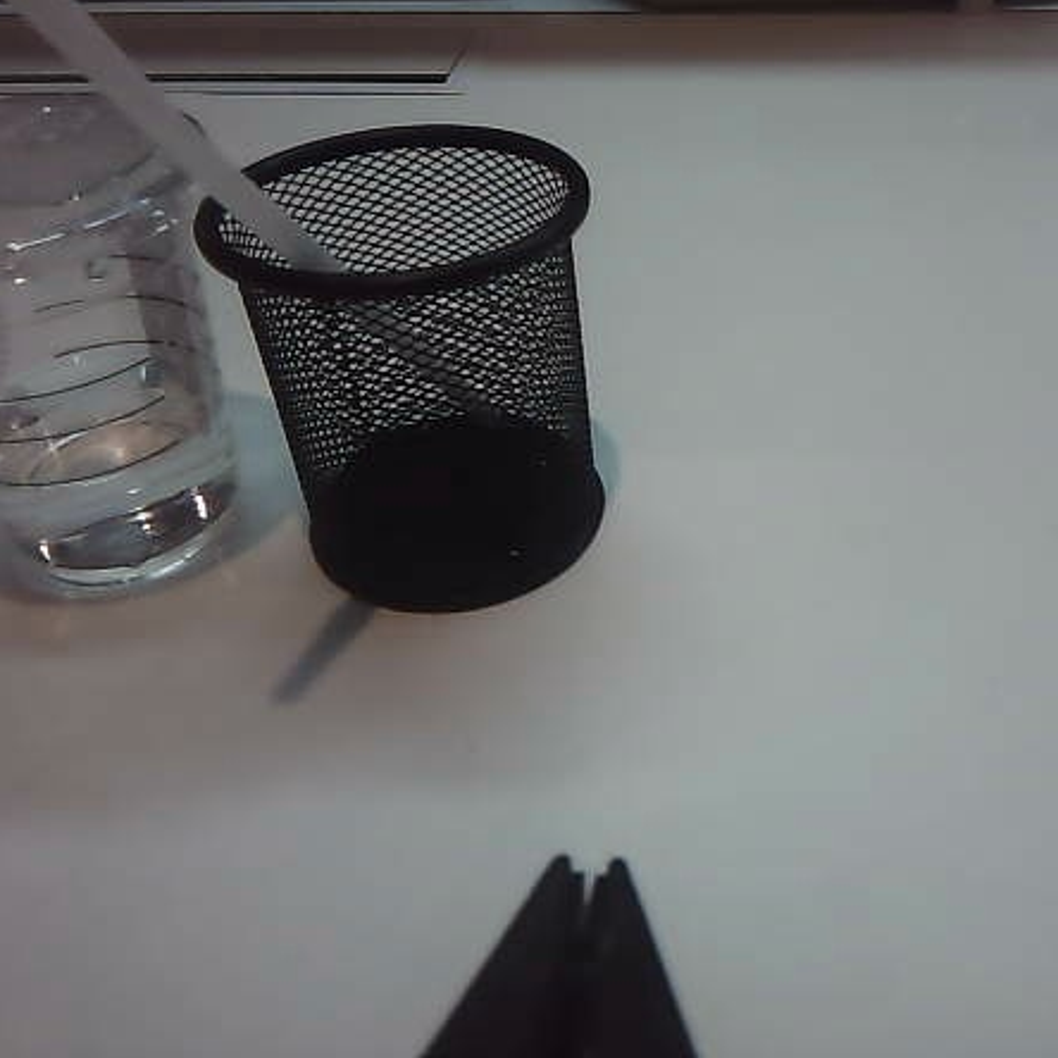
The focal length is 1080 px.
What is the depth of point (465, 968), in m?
0.212
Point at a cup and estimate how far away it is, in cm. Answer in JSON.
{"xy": [72, 396], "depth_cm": 25.8}
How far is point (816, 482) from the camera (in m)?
0.332
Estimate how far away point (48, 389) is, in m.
0.254
